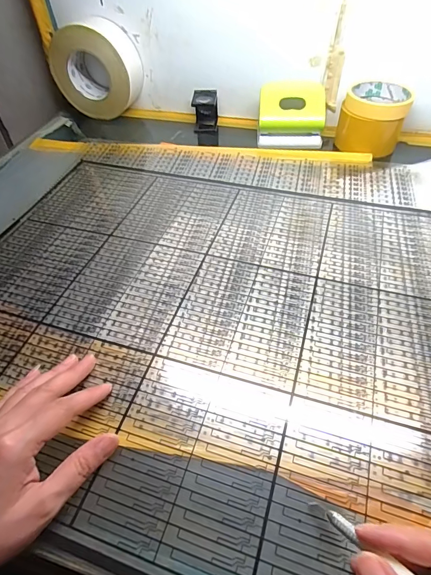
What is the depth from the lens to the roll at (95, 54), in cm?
62.9
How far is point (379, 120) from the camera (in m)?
0.512
